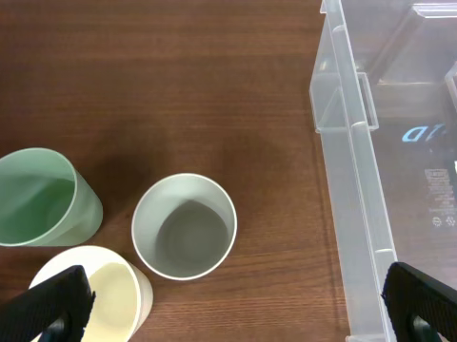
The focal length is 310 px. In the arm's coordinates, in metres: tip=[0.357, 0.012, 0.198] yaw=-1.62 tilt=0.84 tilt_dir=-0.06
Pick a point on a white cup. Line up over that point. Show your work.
White cup: at (184, 221)
Spot straight below the gripper: (236, 290)
Gap right in the picture ≈ -0.052 m
Gap up in the picture ≈ 0.064 m
Picture right, in the arm's axes = (cos(yaw), sin(yaw)) = (cos(-1.62), sin(-1.62)) = (-0.049, -0.999)
Picture up, in the arm's axes = (-sin(yaw), cos(yaw)) = (0.999, -0.049)
Move = gap right × picture right + gap up × picture up = -0.052 × (-0.049, -0.999) + 0.064 × (0.999, -0.049) = (0.066, 0.049) m
Target = tip + move = (0.357, 0.012) + (0.066, 0.049) = (0.423, 0.061) m
Distance to move = √(0.066² + 0.049²) = 0.082 m
Lined up to begin with (within 0.02 m)? 0.082 ≥ 0.02, so no
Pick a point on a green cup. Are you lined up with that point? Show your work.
Green cup: at (35, 207)
Spot straight below the gripper: (236, 290)
Gap right in the picture ≈ -0.191 m
Gap up in the picture ≈ 0.071 m
Picture right, in the arm's axes = (cos(yaw), sin(yaw)) = (cos(-1.62), sin(-1.62)) = (-0.049, -0.999)
Picture up, in the arm's axes = (-sin(yaw), cos(yaw)) = (0.999, -0.049)
Move = gap right × picture right + gap up × picture up = -0.191 × (-0.049, -0.999) + 0.071 × (0.999, -0.049) = (0.080, 0.187) m
Target = tip + move = (0.357, 0.012) + (0.080, 0.187) = (0.437, 0.199) m
Distance to move = √(0.080² + 0.187²) = 0.203 m
Lined up (within 0.02 m)? 0.203 ≥ 0.02, so no
